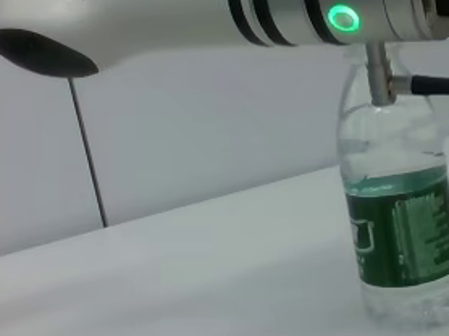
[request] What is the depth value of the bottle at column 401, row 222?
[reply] 52.6 cm
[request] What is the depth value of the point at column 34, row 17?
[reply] 45.1 cm
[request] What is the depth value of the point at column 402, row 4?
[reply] 38.7 cm
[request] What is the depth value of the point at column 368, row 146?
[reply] 52.6 cm
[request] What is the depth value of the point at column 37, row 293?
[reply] 75.8 cm
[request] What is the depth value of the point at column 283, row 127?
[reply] 94.9 cm
